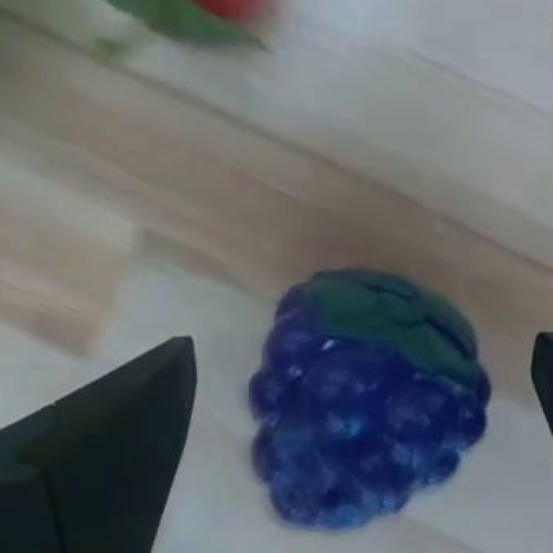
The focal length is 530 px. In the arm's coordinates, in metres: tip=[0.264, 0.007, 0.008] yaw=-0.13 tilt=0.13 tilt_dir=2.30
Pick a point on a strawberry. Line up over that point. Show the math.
Strawberry: pixel (228, 5)
Going straight down, the gripper lands at: (368, 353)
Gap right in the image ≈ -0.030 m
Gap up in the image ≈ 0.068 m
Image right, in the arm's axes = (cos(yaw), sin(yaw)) = (cos(-0.13), sin(-0.13)) = (0.992, -0.130)
Image up, in the arm's axes = (-sin(yaw), cos(yaw)) = (0.130, 0.992)
Move = gap right × image right + gap up × image up = -0.030 × (0.992, -0.130) + 0.068 × (0.130, 0.992) = (-0.021, 0.071) m
Goal = tip + move = (0.264, 0.007) + (-0.021, 0.071) = (0.243, 0.078) m
Distance to move = √((-0.021)² + 0.071²) = 0.074 m
Already lined up (within 0.02 m)? 0.074 ≥ 0.02, so no
